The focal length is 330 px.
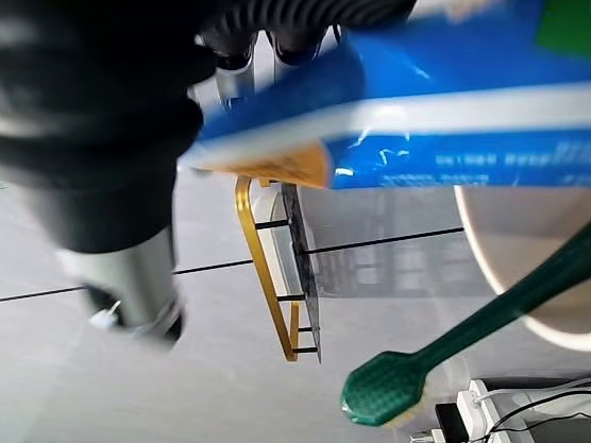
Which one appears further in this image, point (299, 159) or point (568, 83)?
point (299, 159)

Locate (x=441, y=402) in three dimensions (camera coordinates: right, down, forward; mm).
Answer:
(287, 358, 665)

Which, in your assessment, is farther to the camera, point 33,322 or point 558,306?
point 33,322

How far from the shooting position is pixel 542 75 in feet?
0.316

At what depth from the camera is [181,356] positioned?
2.252 ft

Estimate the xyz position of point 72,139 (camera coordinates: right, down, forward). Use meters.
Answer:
(-0.038, -0.014, 0.055)

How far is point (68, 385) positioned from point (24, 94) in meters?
0.977

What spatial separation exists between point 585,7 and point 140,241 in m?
0.114

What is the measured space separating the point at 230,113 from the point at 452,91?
7.4 cm

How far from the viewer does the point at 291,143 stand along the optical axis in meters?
0.139

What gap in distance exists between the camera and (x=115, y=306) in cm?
10.8

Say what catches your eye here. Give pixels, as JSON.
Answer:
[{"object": "tube", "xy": [453, 125]}]

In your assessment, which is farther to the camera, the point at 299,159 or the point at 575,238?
the point at 299,159

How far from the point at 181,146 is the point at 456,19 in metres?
0.078

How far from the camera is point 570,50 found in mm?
86

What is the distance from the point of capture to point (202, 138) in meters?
0.128

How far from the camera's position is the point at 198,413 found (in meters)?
0.777

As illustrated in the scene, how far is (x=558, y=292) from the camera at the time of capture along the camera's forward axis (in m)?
0.116
